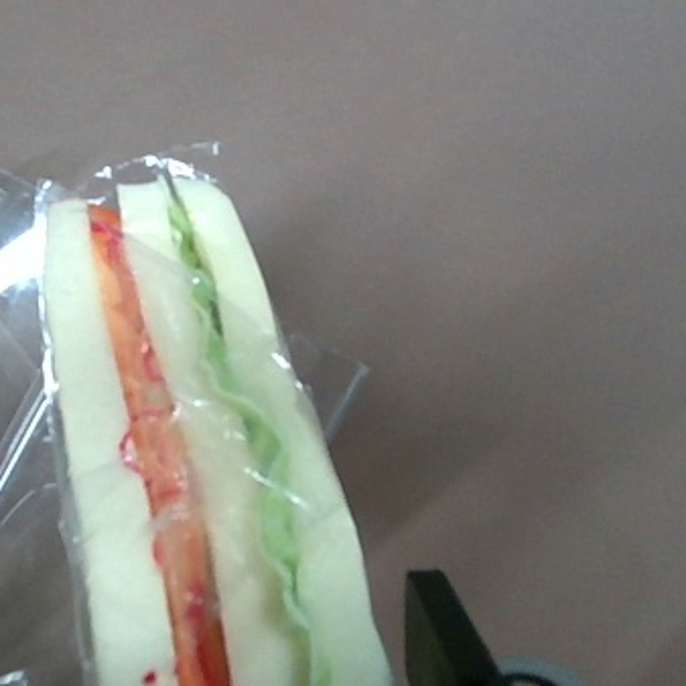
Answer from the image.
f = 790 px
> Estimate the distance from the fingertips to the sandwich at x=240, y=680.
About 32 mm straight-line.
